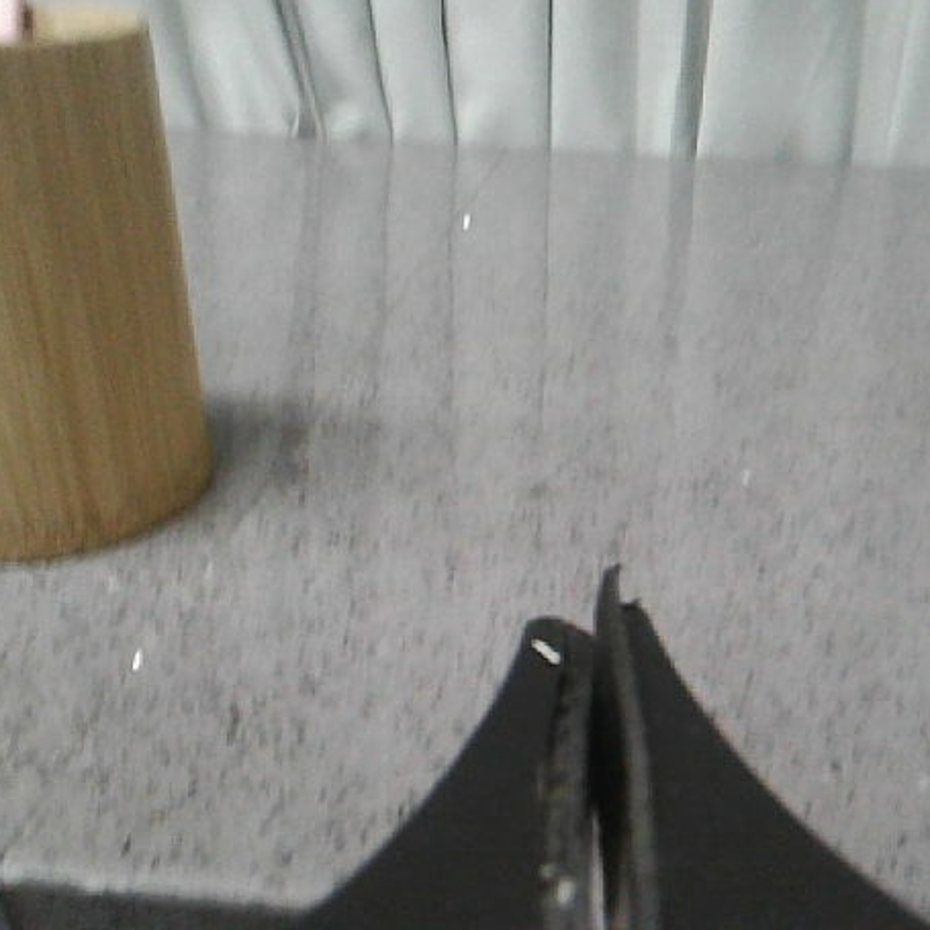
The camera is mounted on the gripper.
Query: Does the TCP fall short of the pale pink chopstick after 10 centimeters along its heading?
A. No
B. Yes
Result: B. Yes
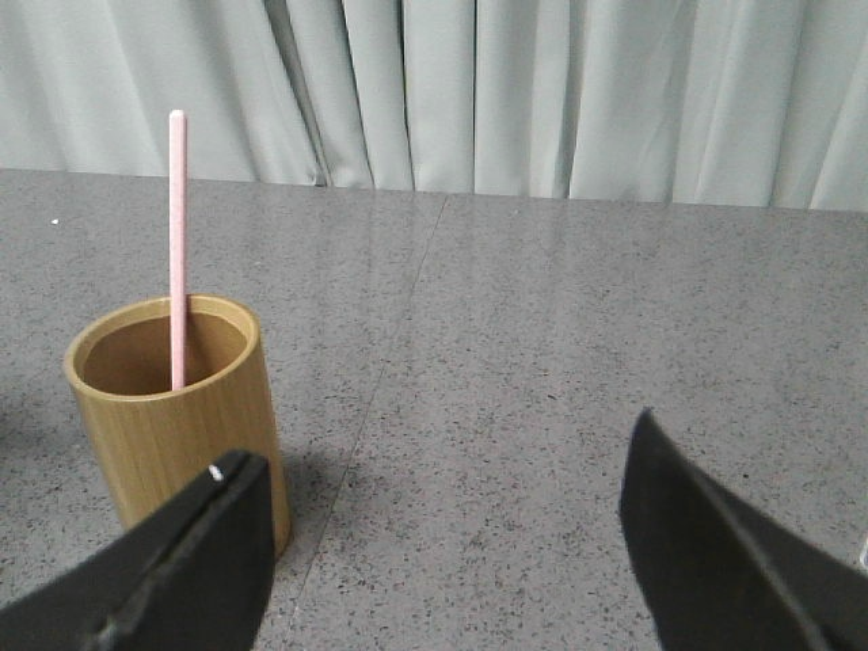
Query: Does the TCP fall short of the pale pink chopstick after 10 centimeters along its heading?
A. No
B. Yes
Result: B. Yes
